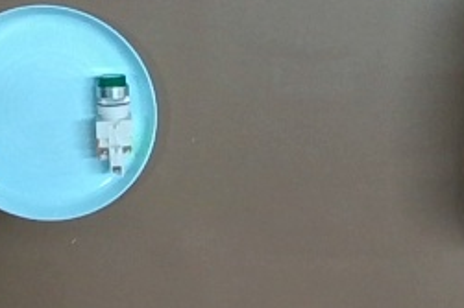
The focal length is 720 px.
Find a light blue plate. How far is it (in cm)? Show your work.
Location: (13, 109)
Edges: (46, 6), (46, 218)
Size in pixels = 218 - 6 = 212 px
Physical size ≈ 18.1 cm
Depth = focal length × physical size / size in pixels = 720 × 18.1 / 212 = 61.5 cm
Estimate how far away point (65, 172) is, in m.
0.621
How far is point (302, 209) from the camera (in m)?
0.637
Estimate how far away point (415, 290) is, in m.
0.656
